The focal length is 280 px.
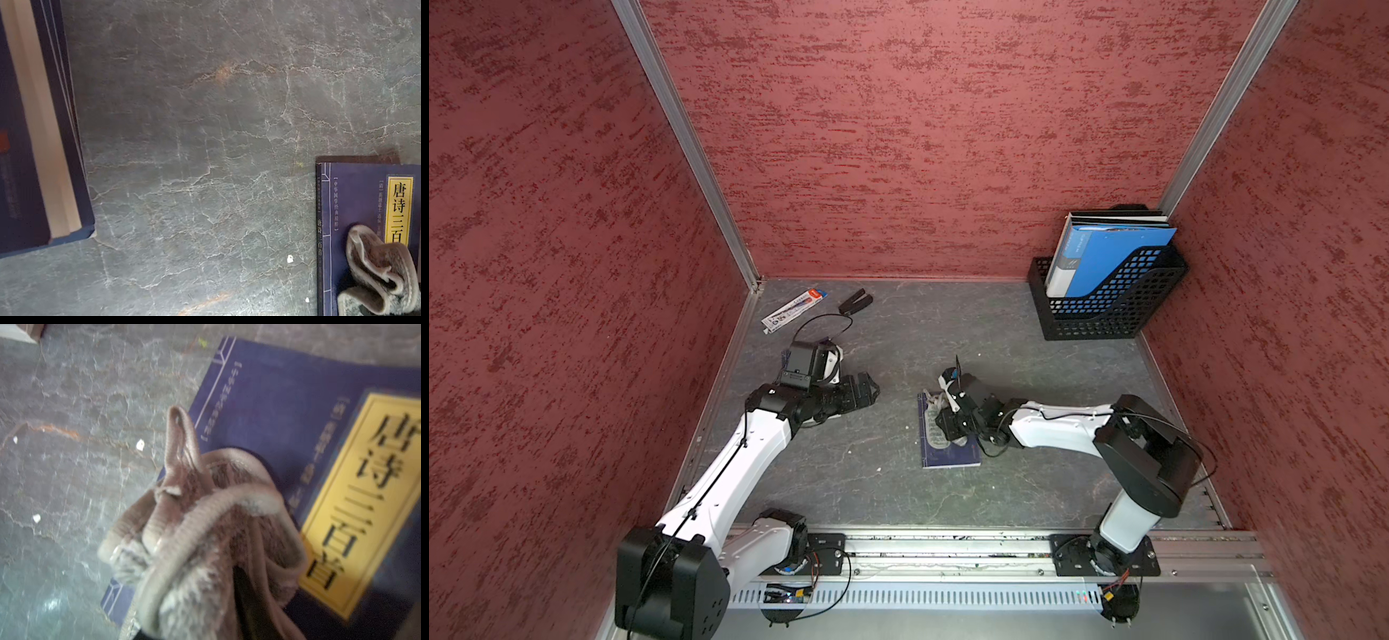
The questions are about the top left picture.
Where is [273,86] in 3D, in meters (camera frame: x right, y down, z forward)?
(0.058, -0.060, 0.250)

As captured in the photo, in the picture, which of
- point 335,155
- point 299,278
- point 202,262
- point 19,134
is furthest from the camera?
point 335,155

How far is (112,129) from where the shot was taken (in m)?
0.210

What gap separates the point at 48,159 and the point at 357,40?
295mm

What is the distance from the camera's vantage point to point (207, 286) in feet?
0.720

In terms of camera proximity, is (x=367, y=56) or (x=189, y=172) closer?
(x=189, y=172)

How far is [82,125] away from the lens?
0.205 meters

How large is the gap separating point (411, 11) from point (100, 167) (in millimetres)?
381

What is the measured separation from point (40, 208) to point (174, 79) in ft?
0.431

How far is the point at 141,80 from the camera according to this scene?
218 mm

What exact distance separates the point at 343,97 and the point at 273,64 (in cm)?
8.6

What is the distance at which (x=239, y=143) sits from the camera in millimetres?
237

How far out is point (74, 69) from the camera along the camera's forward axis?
20.6cm

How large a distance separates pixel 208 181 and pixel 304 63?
0.141 m

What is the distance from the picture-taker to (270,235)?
0.784ft

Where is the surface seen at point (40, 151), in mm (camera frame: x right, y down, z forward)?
(-65, -1, 129)

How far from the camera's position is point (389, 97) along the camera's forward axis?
11.69 inches

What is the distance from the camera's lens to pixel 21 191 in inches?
4.83

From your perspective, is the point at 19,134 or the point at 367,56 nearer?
the point at 19,134

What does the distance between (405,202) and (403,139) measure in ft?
0.245

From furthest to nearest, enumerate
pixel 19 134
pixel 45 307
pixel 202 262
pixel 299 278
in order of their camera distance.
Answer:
pixel 299 278
pixel 202 262
pixel 45 307
pixel 19 134

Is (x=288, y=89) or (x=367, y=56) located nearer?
(x=288, y=89)

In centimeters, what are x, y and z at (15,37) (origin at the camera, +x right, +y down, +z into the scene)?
(-7.3, -4.3, 13.3)
